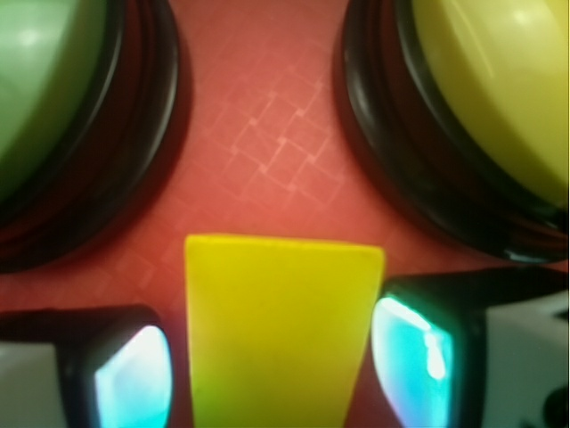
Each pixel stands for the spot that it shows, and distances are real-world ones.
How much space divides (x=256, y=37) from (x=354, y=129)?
0.035 metres

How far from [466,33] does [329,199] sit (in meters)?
0.040

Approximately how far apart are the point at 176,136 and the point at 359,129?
0.139 feet

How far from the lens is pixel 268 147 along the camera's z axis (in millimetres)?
70

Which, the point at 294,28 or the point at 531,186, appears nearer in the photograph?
the point at 531,186

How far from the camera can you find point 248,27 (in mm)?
73

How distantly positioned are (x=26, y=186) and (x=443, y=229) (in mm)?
77

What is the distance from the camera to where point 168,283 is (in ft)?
0.223

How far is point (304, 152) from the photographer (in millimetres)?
70

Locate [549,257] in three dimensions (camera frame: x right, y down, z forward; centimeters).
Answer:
(6.1, 0.9, 5.8)

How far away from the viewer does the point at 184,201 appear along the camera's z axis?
0.228 feet

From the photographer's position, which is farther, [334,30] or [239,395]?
[334,30]

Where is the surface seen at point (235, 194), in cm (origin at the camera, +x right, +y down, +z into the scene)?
(-0.8, -0.6, 6.9)

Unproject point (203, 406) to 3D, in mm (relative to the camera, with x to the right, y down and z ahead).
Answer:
(-12, 33, 50)

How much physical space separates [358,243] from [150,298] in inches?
1.98

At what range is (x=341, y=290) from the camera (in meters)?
0.044

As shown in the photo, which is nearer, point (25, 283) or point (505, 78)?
point (505, 78)

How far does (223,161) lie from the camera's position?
0.070 metres

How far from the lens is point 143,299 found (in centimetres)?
6.8

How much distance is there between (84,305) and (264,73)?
7.1cm

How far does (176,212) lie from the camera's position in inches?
2.73
